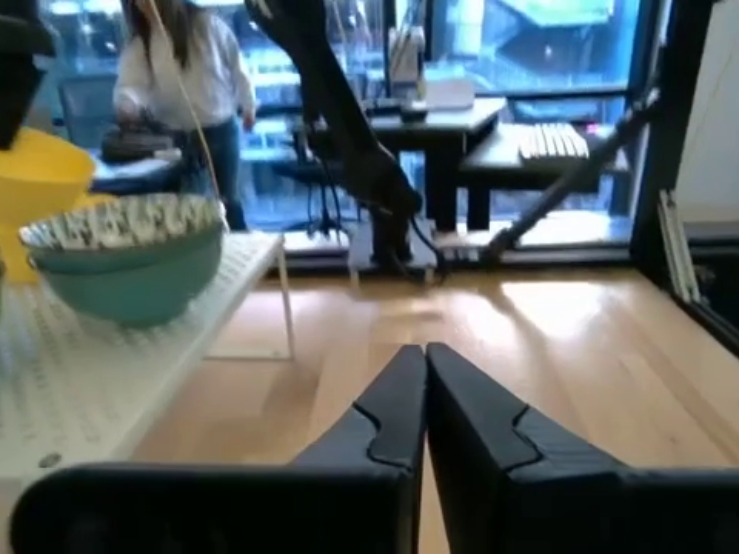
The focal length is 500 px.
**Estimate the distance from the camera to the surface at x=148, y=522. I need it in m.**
The surface at x=148, y=522 sits about 0.036 meters away.

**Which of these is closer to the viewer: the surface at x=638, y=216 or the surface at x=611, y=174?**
It looks like the surface at x=638, y=216 is nearer.

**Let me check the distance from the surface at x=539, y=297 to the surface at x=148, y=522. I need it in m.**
roughly 0.658 meters

